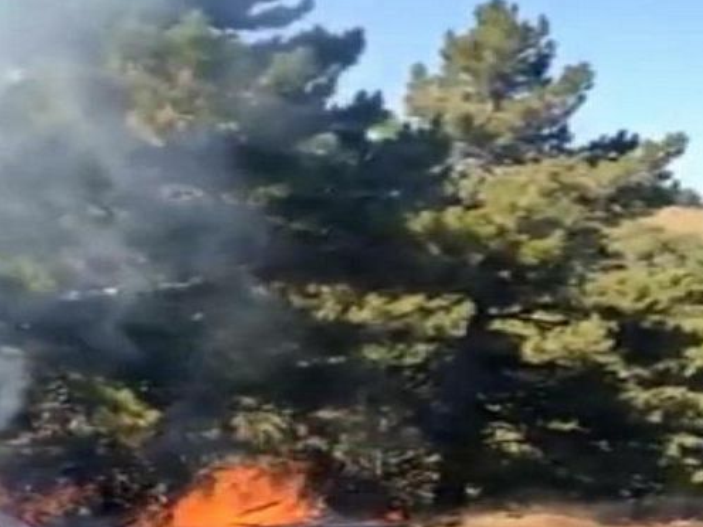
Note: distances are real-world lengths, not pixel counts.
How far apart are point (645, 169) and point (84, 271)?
448 inches

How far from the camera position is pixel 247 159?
1423 centimetres

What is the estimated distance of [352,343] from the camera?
1610 centimetres

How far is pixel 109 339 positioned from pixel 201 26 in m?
3.08

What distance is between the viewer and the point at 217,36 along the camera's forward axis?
13140mm

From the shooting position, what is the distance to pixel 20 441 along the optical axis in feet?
47.2

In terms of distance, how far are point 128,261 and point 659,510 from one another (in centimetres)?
635

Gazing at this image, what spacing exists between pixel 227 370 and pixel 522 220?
5493 mm

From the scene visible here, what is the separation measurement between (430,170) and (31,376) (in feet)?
16.2

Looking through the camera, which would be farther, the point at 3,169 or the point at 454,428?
the point at 454,428

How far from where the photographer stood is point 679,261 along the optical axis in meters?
30.7

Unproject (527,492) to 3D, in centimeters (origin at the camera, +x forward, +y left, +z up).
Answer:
(1921, -236, -306)

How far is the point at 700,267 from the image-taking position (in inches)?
1382

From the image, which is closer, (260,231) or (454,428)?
(260,231)

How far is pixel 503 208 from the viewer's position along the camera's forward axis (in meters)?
18.6

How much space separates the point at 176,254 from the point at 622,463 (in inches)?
372

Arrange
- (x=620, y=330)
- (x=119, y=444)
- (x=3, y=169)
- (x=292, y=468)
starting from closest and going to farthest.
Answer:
(x=3, y=169) < (x=119, y=444) < (x=292, y=468) < (x=620, y=330)

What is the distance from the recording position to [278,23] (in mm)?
15197

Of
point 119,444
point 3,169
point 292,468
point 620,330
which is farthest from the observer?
point 620,330

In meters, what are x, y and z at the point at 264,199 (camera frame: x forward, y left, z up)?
(14.90, 0.90, 0.66)

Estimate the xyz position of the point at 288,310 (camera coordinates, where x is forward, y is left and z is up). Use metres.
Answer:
(15.94, 0.70, -0.52)

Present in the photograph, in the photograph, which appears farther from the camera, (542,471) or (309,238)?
(542,471)

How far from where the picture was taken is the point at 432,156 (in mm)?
15702
